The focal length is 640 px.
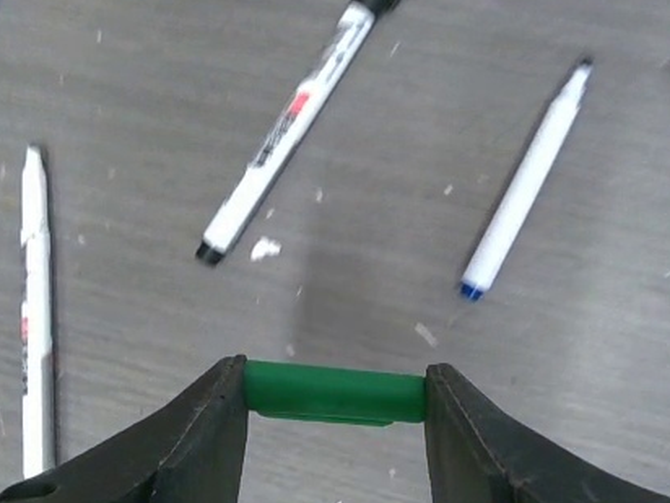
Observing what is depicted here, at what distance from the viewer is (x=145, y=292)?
23.7cm

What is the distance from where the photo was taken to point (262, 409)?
148mm

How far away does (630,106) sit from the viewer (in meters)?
0.212

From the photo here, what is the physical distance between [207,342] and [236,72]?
97 mm

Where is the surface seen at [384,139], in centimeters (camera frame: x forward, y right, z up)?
(22.4, 1.7, 3.8)

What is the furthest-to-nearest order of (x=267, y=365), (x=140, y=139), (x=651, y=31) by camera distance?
(x=140, y=139) → (x=651, y=31) → (x=267, y=365)

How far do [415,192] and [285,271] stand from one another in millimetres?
53

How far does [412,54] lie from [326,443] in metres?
0.140

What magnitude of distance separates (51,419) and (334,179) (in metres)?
0.139

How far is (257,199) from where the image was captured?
0.222 metres

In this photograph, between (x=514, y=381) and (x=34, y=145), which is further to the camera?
(x=34, y=145)

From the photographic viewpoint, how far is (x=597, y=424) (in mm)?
215

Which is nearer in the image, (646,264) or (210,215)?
(646,264)

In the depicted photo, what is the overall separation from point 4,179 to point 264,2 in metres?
0.117

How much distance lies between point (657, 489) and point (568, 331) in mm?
64

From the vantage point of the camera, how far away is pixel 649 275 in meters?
0.212

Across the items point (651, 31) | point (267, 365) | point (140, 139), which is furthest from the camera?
point (140, 139)

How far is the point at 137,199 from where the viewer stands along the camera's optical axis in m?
0.236

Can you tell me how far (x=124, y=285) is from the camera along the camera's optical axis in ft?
0.780

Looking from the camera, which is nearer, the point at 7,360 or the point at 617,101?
the point at 617,101

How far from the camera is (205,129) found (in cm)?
23.2

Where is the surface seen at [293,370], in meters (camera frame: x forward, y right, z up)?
(0.151, -0.010, -0.028)

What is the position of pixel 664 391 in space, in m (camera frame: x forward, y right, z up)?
(0.212, 0.112, -0.048)
